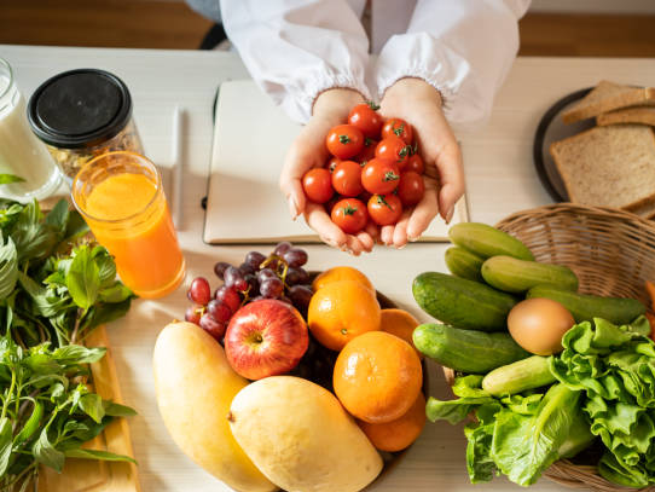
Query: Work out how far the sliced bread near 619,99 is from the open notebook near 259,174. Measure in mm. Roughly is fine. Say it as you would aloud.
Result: three hundred seventy-six millimetres
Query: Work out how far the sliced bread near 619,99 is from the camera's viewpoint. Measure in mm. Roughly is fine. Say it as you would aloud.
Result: eight hundred millimetres
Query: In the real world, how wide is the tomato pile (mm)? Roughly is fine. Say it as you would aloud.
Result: ninety-seven millimetres
